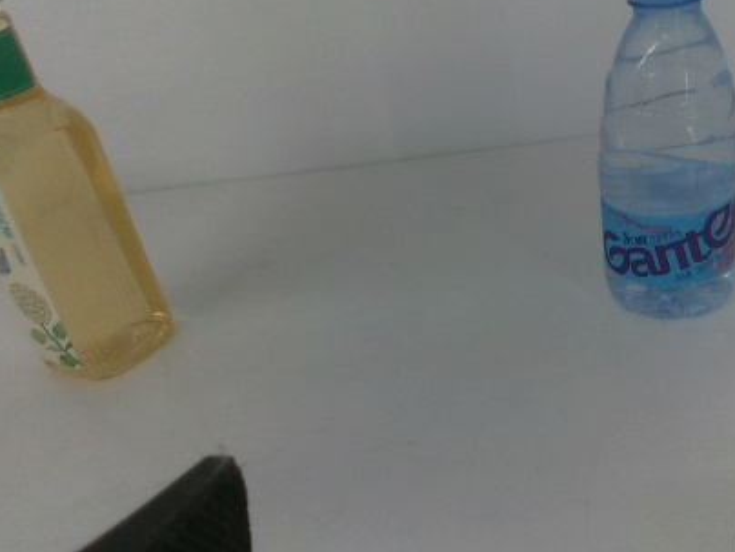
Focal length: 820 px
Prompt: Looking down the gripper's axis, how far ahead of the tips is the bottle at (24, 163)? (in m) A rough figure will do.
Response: 0.27 meters

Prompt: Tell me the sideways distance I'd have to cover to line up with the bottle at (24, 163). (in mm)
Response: 200 millimeters left

